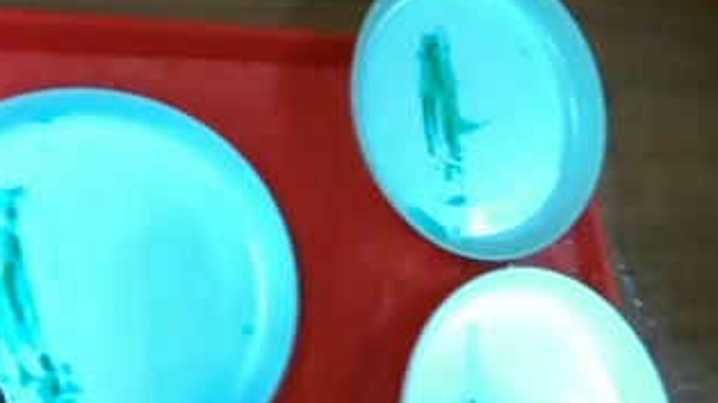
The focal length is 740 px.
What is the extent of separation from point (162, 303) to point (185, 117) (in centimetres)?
9.0

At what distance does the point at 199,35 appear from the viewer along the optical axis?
380mm

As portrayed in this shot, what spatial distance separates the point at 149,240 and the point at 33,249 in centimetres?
5.1

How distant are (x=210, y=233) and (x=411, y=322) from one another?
0.123m

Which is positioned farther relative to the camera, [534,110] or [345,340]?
[534,110]

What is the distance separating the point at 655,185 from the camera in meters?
0.529

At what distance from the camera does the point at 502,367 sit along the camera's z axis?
431mm

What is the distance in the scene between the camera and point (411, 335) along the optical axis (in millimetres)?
413

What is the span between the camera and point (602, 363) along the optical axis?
0.455m

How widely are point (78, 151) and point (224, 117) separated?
7.5cm

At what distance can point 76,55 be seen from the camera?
36.1 cm

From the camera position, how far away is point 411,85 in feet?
1.410

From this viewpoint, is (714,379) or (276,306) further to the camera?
(714,379)

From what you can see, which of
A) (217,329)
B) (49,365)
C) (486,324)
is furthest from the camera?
(486,324)

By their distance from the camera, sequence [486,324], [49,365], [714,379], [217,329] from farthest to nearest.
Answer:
[714,379] → [486,324] → [217,329] → [49,365]

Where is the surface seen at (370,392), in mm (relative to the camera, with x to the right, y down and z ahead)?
(6, 100, 396)

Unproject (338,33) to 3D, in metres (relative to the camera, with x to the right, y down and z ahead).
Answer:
(-0.011, -0.096, 0.416)

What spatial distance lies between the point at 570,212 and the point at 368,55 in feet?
0.529

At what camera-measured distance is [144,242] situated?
0.358m

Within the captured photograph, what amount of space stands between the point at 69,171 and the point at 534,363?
27.9cm

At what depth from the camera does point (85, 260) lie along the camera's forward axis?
1.130ft

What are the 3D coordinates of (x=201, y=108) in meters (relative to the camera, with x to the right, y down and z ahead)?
(-0.081, -0.049, 0.384)
